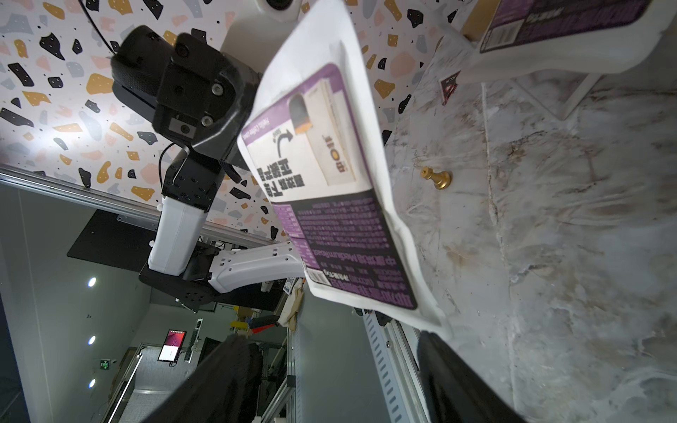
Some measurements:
Does the hanging pouch seen at 330,183 lie beyond 9 in of the camera? Answer yes or no.
Answer: No.
Say the depth of pixel 445,291. I need it in inches. No need to be exact. Leave out the unit.
Answer: 13
What's the range from the camera to pixel 313,46? I need it in inches. No need to be exact. Leave out the unit.
Answer: 3
How far into the scene is pixel 121,33, counting from the camera? I need it in inches. No need to be exact. Leave out the unit.
Answer: 20
Next: pixel 594,46 or pixel 487,46, which is closer to the camera?
Answer: pixel 594,46
I'd like to know the distance between pixel 313,46 and the hanging pouch seen at 330,183. I need it in inches. No need to be exact. Leave out the unit.
Answer: 2
So how far away from us is pixel 330,264 in this picture? I need it in inches. No need to be exact. Leave out the unit.
Answer: 6
